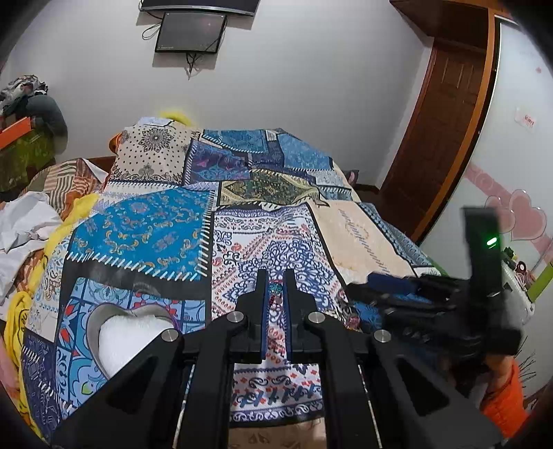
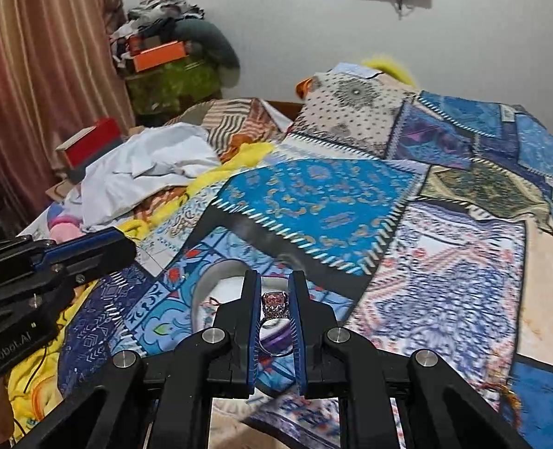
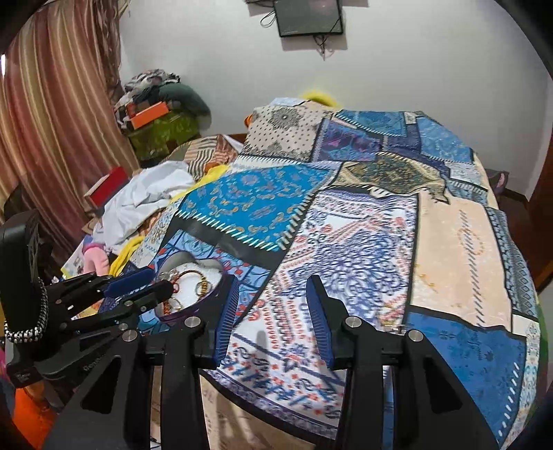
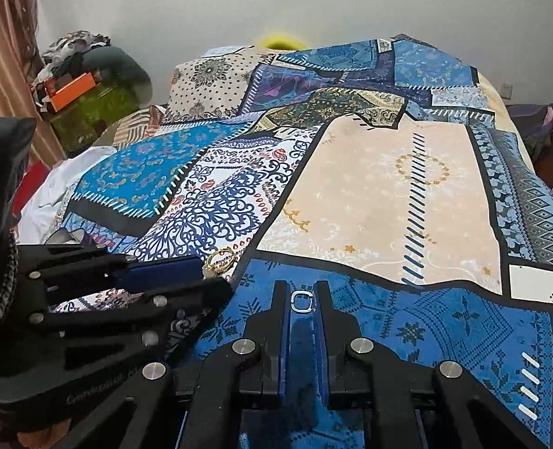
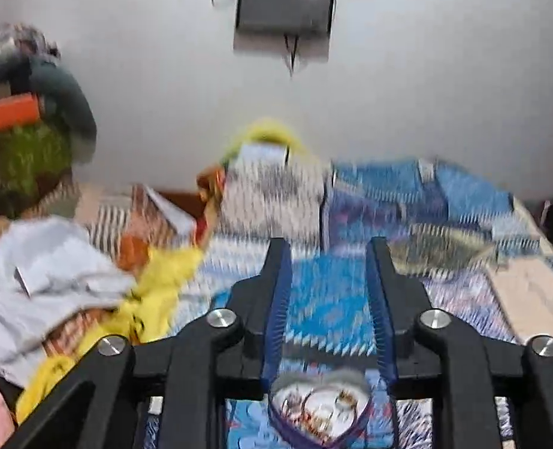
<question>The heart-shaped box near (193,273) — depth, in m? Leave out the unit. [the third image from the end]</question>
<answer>0.252</answer>
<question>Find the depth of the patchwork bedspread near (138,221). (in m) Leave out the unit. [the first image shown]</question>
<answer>0.278</answer>
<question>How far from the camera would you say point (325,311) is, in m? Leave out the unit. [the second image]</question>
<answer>0.096</answer>
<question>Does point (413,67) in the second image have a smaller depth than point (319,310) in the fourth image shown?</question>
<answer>Nope</answer>
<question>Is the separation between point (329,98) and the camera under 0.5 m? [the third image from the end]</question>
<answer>Nope</answer>
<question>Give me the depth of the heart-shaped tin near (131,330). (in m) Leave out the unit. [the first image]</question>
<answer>0.147</answer>
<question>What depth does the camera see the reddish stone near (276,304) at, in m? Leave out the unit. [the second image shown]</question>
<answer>0.123</answer>
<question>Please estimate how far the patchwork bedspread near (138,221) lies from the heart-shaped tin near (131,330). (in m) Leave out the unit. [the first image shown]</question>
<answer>0.184</answer>
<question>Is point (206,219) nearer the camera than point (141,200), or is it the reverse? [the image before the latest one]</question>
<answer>point (206,219)</answer>
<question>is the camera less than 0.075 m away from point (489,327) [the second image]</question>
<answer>Nope</answer>
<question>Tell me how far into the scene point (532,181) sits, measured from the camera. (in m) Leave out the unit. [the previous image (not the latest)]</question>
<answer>0.196</answer>
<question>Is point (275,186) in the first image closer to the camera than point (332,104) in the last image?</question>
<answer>Yep</answer>
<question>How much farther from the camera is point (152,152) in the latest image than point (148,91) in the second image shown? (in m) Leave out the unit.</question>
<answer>0.276</answer>
